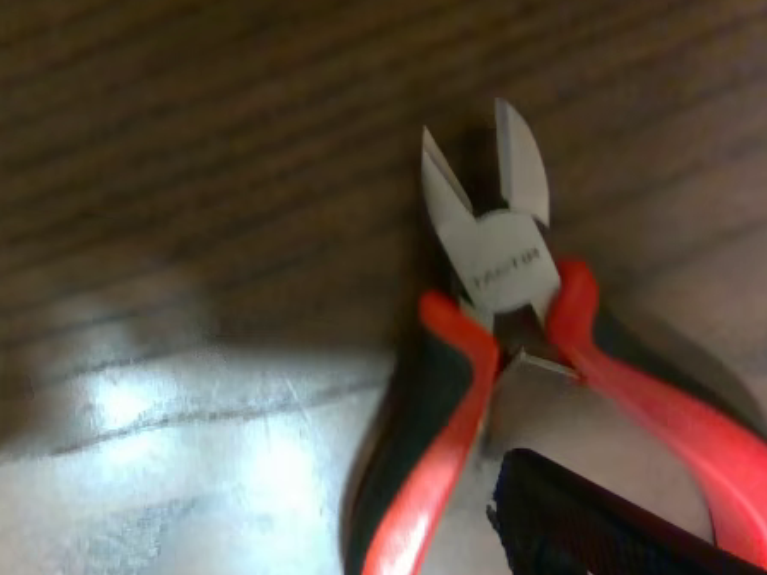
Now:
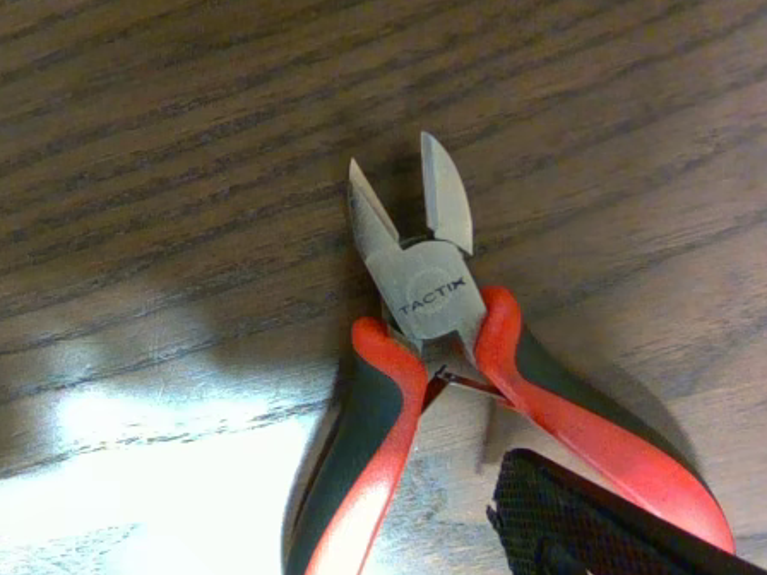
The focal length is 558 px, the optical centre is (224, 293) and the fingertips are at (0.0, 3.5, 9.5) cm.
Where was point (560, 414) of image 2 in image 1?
[637, 391]
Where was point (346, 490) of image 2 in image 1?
[407, 472]
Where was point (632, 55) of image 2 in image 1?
[720, 17]
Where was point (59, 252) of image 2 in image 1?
[116, 233]
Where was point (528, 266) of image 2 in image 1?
[605, 239]
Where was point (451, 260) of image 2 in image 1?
[526, 232]
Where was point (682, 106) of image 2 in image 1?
out of view
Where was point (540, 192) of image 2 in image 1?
[618, 164]
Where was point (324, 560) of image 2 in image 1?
[384, 545]
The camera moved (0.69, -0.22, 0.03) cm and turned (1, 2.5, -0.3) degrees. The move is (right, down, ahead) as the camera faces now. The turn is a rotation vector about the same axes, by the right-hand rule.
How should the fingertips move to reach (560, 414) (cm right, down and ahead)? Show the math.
Same point in image 1: (637, 391)
Lens distortion: small
With the camera's turn undone = (637, 391) rotated by (-1, -2.5, 0.3) degrees = (601, 400)
Parallax in x = 601 − 560 = 41 px
Pixels from centre = 601 − 224 = 377 px
Depth = (focal length × move right − pixels from centre × move ahead) / parallax = (558 × 0.69 − 377 × 0.03) / 41 = (385.02 − 11.31) / 41 = 373.71 / 41 = 9.1 cm
Right of the camera = (x − centre x) × depth / focal length = (560 − 224) × 9.1 / 558 = 5.5 cm
Down from the camera = (y − centre y) × depth / focal length = (414 − 293) × 9.1 / 558 = 2.0 cm
From the fingertips = (right, down, depth) − fingertips = (5.5, 2.0, 9.1) − (0.0, 3.5, 9.5) = (5.5, -1.5, -0.4) cm
Between the fingers? no
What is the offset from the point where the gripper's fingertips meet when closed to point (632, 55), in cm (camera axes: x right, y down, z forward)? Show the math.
Same point in image 1: (720, 17)
Lens distortion: small
With the camera's turn undone = (720, 17) rotated by (-1, -2.5, 0.3) degrees = (676, 41)
Parallax in x = 676 − 632 = 44 px
Pixels from centre = 676 − 224 = 452 px
Depth = (focal length × move right − pixels from centre × move ahead) / parallax = (558 × 0.69 − 452 × 0.03) / 44 = (385.02 − 13.56) / 44 = 371.46 / 44 = 8.4 cm
Right of the camera = (x − centre x) × depth / focal length = (632 − 224) × 8.4 / 558 = 6.1 cm
Down from the camera = (y − centre y) × depth / focal length = (55 − 293) × 8.4 / 558 = -3.6 cm
From the fingertips = (right, down, depth) − fingertips = (6.1, -3.6, 8.4) − (0.0, 3.5, 9.5) = (6.1, -7.1, -1.1) cm
Between the fingers? no
